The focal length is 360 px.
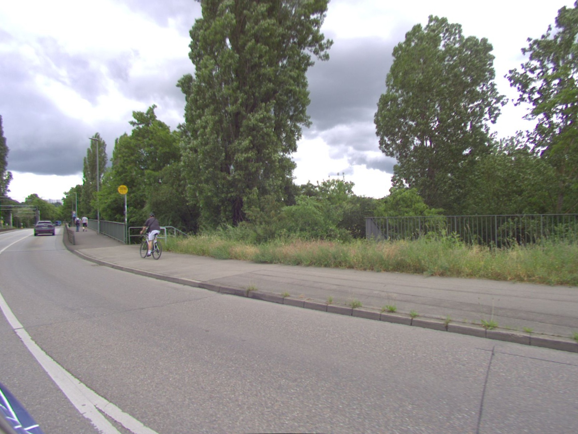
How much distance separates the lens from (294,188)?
24.9m

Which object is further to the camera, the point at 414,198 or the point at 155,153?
the point at 155,153

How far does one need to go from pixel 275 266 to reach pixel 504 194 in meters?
33.8

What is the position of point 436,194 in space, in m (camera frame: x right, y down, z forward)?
(12.41, -1.85, 30.48)

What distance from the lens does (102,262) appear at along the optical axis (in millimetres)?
14093

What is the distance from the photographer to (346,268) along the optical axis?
32.3 ft

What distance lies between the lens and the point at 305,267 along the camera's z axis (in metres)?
10.2

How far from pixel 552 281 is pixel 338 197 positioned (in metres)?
28.6

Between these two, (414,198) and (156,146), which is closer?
(414,198)

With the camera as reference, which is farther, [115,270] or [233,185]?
[233,185]

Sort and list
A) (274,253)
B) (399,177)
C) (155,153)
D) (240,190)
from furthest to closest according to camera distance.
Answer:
(399,177)
(155,153)
(240,190)
(274,253)

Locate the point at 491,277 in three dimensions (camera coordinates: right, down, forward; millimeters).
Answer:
(4561, 1335, 8166)

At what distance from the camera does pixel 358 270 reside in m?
9.54

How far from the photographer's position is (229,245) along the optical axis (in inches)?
553

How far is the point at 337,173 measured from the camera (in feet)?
128

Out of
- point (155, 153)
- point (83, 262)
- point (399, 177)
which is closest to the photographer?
point (83, 262)

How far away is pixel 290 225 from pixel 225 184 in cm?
501

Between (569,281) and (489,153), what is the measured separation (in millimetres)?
27374

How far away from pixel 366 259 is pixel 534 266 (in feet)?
12.7

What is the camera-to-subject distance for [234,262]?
40.1 feet

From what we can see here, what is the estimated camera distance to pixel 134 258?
14518mm

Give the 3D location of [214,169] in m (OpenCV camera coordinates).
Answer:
(-3.68, -2.28, 17.76)

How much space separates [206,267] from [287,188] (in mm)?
15133
